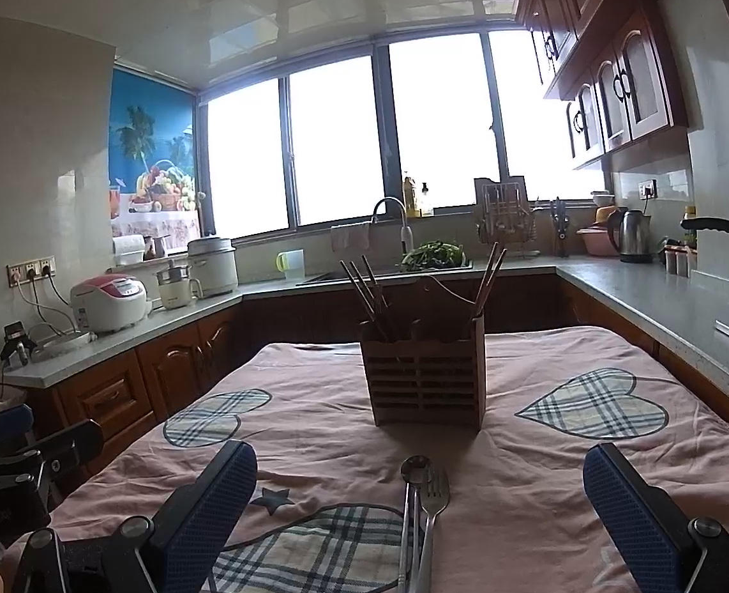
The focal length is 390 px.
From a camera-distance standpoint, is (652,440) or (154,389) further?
(154,389)

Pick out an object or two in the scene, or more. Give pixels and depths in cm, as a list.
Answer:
- wooden holder (424, 380): 46.8 cm
- pink tablecloth (537, 530): 25.5 cm

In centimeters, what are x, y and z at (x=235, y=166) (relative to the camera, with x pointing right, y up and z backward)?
(-93.2, 92.3, -258.9)

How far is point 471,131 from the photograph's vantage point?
2168mm

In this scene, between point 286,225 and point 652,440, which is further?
point 286,225

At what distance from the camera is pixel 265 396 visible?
0.65 metres

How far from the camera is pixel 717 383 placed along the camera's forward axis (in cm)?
34.9

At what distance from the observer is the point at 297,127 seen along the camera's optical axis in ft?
8.02

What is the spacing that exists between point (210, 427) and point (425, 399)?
0.33 meters

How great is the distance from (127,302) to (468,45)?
7.647 feet

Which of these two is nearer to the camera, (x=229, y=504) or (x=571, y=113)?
(x=229, y=504)

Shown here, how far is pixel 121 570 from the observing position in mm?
51

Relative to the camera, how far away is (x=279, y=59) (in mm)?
2326

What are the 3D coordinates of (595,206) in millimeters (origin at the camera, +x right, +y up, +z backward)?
(1286, 542, -1911)

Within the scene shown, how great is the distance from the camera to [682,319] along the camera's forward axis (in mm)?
552

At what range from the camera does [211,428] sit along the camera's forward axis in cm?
53.7

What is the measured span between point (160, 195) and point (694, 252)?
2692 millimetres

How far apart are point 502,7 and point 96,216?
8.071ft
